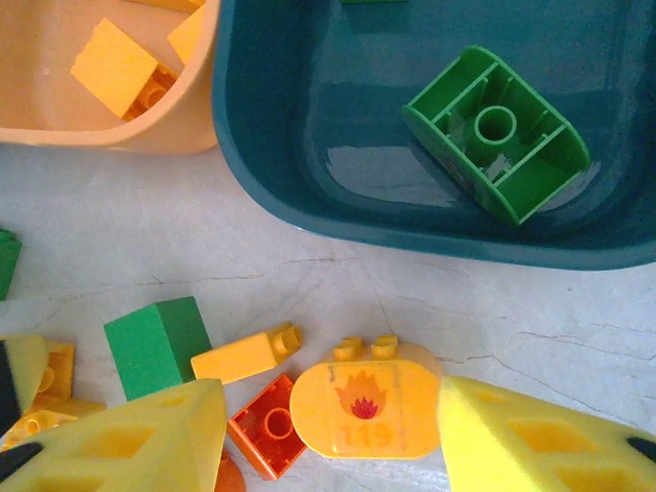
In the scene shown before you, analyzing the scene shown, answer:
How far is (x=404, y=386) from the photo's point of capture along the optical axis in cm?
15.3

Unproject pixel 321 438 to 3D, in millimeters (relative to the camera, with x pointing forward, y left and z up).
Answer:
(161, 1, -77)

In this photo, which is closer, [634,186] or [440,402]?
[440,402]

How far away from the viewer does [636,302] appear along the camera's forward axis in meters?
0.161

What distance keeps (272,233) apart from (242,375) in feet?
0.228

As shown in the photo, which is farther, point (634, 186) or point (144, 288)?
point (144, 288)

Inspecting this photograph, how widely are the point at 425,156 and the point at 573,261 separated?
0.088 metres

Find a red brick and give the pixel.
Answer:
(269,424)

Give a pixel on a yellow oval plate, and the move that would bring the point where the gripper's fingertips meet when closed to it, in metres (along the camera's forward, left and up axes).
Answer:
(364, 411), offset (0.064, -0.015, -0.029)

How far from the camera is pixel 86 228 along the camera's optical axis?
0.230 m

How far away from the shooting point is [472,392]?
80 millimetres

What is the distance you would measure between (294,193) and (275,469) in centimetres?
11.6

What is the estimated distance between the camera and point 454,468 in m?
0.082

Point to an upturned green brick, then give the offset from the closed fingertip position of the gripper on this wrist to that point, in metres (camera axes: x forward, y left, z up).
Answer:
[497, 134], offset (0.051, -0.061, 0.075)

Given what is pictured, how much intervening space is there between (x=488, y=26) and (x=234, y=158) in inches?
5.06

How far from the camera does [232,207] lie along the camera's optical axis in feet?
0.679

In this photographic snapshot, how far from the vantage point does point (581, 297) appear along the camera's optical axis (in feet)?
0.546

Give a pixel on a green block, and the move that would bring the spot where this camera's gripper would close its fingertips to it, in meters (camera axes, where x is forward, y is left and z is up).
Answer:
(157, 343), offset (0.088, 0.076, -0.008)

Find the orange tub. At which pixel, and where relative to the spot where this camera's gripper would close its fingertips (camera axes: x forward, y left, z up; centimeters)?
(114, 138), offset (5.4, 7.8, 7.5)

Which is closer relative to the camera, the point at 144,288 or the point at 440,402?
the point at 440,402

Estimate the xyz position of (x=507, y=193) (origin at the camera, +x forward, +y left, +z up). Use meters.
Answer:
(0.143, -0.066, 0.019)

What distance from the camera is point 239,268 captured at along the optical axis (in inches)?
8.09
